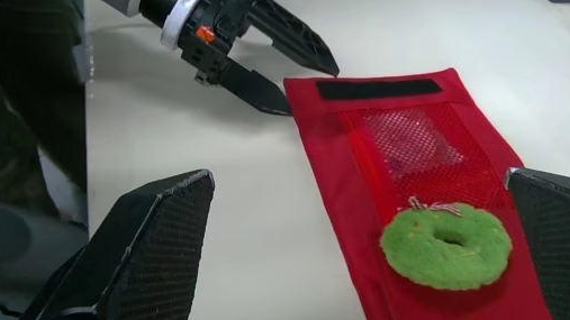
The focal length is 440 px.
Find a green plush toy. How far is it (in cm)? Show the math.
Location: (444, 246)
Edge pixels: (384, 229), (507, 260)
Span in pixels = √((507 - 384)² + (260 - 229)²) = 127 px
Physical span ≈ 7.7 cm
Depth = focal length · physical span / span in pixels = 440 · 7.7 / 127 = 26.7 cm
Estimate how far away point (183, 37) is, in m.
0.30
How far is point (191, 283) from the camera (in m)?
0.09
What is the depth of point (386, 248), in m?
0.27
